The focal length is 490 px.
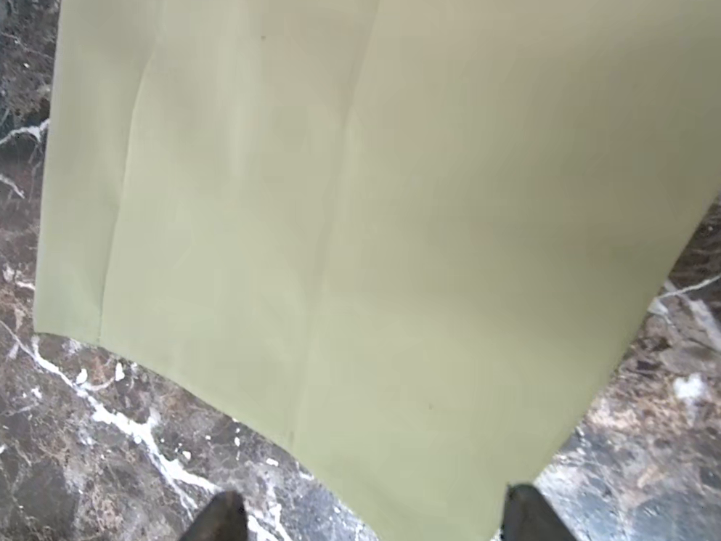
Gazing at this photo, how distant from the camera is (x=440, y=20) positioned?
0.20 metres

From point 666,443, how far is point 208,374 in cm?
21.3

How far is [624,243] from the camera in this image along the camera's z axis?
0.17 meters

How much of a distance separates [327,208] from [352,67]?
0.198 ft

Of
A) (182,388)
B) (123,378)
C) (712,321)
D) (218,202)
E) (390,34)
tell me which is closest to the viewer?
(712,321)

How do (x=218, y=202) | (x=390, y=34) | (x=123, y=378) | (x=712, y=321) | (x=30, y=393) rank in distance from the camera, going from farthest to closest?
1. (x=30, y=393)
2. (x=123, y=378)
3. (x=218, y=202)
4. (x=390, y=34)
5. (x=712, y=321)

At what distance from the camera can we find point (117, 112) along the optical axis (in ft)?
1.02

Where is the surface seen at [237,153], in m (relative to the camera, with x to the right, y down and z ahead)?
(-0.063, -0.057, 0.251)

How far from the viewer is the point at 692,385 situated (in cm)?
16.0

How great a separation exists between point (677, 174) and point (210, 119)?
218 mm

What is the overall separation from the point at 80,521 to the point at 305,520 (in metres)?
0.18

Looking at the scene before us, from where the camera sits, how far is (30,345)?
14.34 inches

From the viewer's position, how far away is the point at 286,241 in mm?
238

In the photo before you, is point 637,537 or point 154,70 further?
point 154,70

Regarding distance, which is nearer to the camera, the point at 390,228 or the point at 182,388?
the point at 390,228

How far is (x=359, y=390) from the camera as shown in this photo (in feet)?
0.73

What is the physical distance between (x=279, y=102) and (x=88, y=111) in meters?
0.18

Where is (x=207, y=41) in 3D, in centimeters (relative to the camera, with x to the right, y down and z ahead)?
(-8.3, -11.7, 26.2)

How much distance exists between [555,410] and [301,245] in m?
0.13

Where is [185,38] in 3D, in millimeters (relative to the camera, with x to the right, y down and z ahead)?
(-99, -124, 273)

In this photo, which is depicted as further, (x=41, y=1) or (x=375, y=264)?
(x=41, y=1)

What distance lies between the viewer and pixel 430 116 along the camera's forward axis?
0.652 ft

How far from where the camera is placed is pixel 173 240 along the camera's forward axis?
0.925ft
